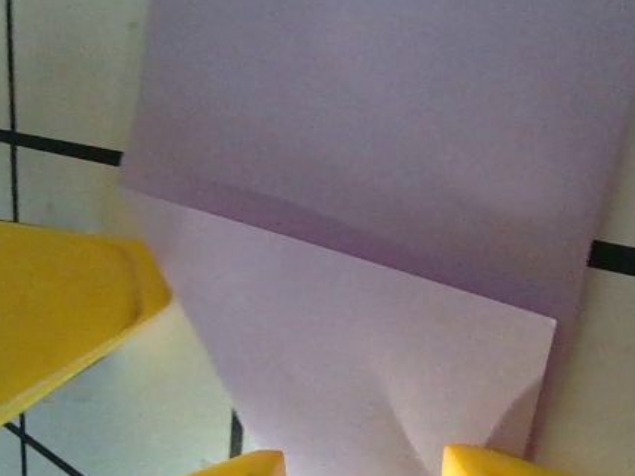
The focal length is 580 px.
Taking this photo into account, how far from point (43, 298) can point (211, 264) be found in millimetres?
43

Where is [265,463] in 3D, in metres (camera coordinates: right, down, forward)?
(-0.007, 0.032, 0.083)

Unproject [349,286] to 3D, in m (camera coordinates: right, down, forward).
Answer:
(0.006, 0.009, 0.109)

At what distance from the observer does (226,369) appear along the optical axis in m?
0.133

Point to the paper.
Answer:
[394,98]

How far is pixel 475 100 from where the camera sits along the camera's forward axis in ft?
0.300

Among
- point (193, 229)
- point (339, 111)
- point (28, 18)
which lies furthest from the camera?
point (28, 18)

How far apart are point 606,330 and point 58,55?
15.1cm

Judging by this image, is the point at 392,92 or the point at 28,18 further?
the point at 28,18

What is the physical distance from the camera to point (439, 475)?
0.100 metres

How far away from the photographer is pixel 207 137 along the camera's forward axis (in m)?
0.129

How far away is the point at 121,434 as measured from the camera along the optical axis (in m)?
0.163

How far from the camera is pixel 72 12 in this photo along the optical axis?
0.509ft

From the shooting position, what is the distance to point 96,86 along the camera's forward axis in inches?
6.01

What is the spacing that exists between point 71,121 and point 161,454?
0.302 feet

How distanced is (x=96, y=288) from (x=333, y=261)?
4.3cm

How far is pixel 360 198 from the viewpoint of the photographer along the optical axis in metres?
0.106

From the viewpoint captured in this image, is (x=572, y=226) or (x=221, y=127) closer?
(x=572, y=226)
